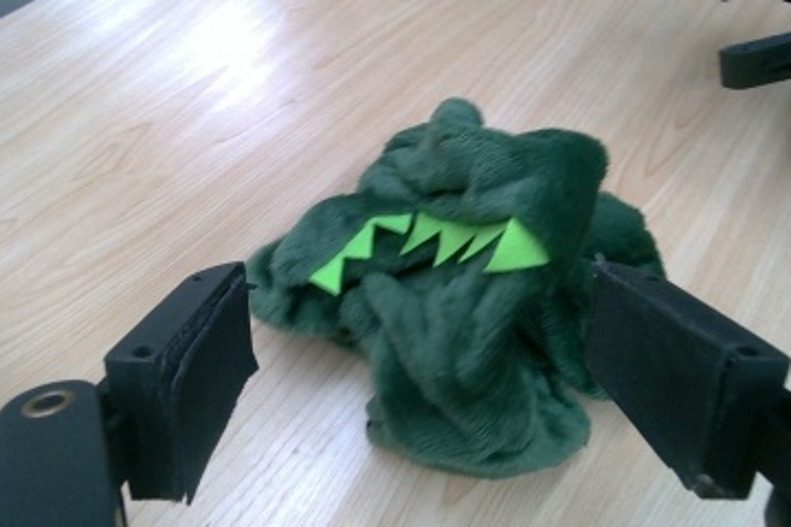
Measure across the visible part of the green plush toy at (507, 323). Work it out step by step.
Actual size: about 13.3 cm
Endpoints: (373, 166), (585, 415)
Size in pixels = sqrt((585 - 373)^2 + (415 - 166)^2) = 327 px
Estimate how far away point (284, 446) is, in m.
0.212
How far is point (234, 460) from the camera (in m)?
0.210
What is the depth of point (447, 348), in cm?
13.5
